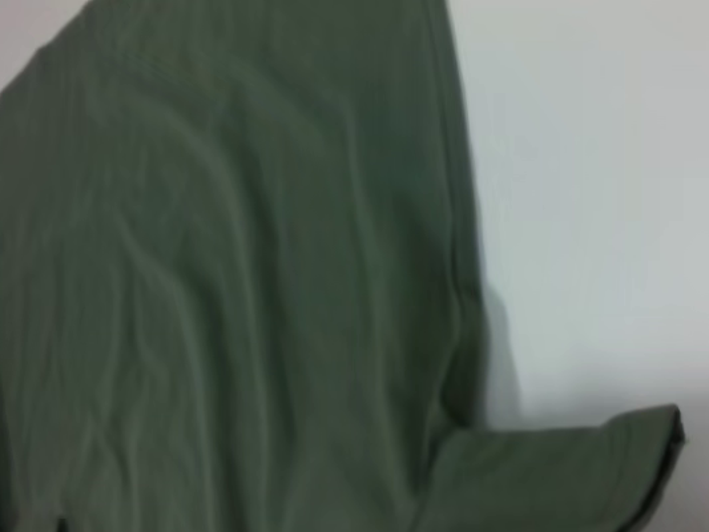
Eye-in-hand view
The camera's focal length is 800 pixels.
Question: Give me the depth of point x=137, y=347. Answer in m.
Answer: Roughly 0.481 m.

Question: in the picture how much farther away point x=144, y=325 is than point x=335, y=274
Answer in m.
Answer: By about 0.103 m.

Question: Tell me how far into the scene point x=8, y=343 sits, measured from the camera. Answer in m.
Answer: About 0.598 m.

